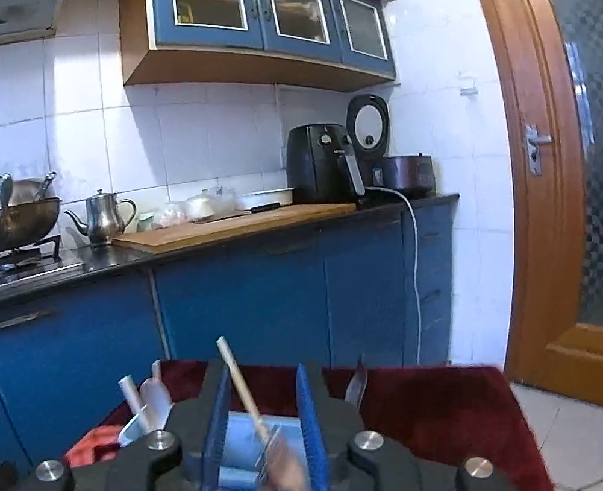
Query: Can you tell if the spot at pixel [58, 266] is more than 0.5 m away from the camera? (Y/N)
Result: Y
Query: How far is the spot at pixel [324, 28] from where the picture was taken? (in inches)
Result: That's 48.1 in.
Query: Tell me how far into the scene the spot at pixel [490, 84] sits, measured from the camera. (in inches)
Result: Approximately 47.8 in.
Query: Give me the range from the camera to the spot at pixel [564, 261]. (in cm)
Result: I'd estimate 111.1 cm.
